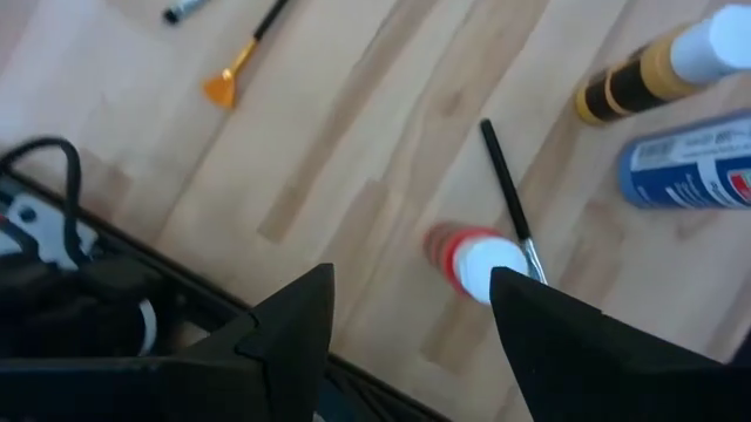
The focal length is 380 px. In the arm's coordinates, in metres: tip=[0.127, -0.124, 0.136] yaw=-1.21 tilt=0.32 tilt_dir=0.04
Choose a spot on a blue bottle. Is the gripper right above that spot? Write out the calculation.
Blue bottle: pixel (692, 176)
Where the gripper would land: (372, 233)
Error right in the image: about 0.157 m
Error up in the image: about 0.034 m
Image right, in the arm's axes = (cos(yaw), sin(yaw)) = (cos(-1.21), sin(-1.21)) = (0.353, -0.936)
Image up, in the arm's axes = (-sin(yaw), cos(yaw)) = (0.936, 0.353)
Move = error right * image right + error up * image up = 0.157 * (0.353, -0.936) + 0.034 * (0.936, 0.353) = (0.087, -0.135) m
Target = tip + move = (0.127, -0.124) + (0.087, -0.135) = (0.214, -0.259) m
Distance to move = sqrt(0.087^2 + (-0.135)^2) = 0.161 m
Lined up (within 0.02 m)? 0.161 >= 0.02, so no
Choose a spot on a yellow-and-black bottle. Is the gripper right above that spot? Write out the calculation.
Yellow-and-black bottle: pixel (653, 70)
Where the gripper would land: (372, 233)
Error right in the image: about 0.129 m
Error up in the image: about 0.084 m
Image right, in the arm's axes = (cos(yaw), sin(yaw)) = (cos(-1.21), sin(-1.21)) = (0.353, -0.936)
Image up, in the arm's axes = (-sin(yaw), cos(yaw)) = (0.936, 0.353)
Move = error right * image right + error up * image up = 0.129 * (0.353, -0.936) + 0.084 * (0.936, 0.353) = (0.124, -0.091) m
Target = tip + move = (0.127, -0.124) + (0.124, -0.091) = (0.251, -0.215) m
Distance to move = sqrt(0.124^2 + (-0.091)^2) = 0.154 m
Lined up (within 0.02 m)? 0.154 >= 0.02, so no
